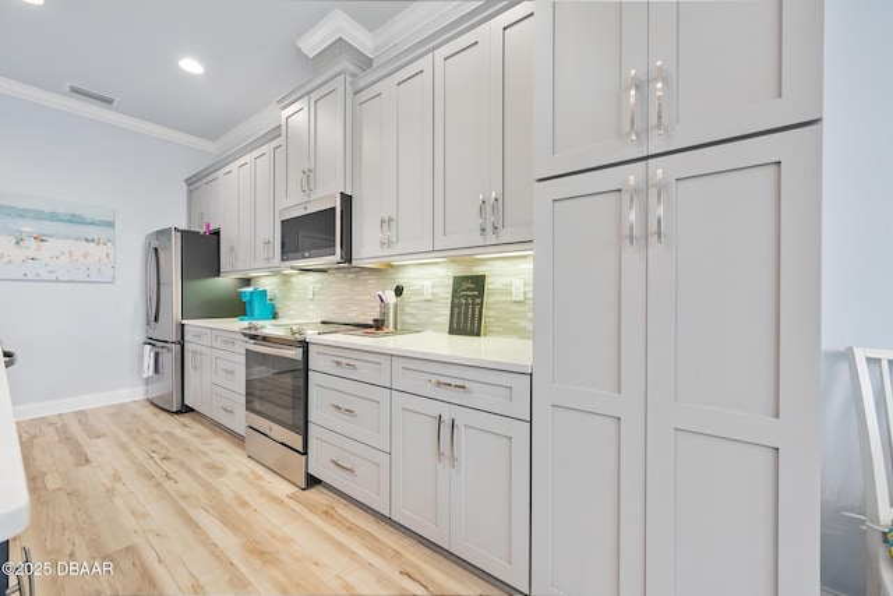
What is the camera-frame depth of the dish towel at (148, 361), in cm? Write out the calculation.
Edges: (149, 344), (148, 378)
Actual span across the view ~ 32.4 cm
Span in pixels = sqrt((149 - 148)**2 + (378 - 344)**2) = 34 px
Focal length ~ 380 px
Distance = focal length * actual span / span in pixels = 380 * 32.4 / 34 = 362.1 cm
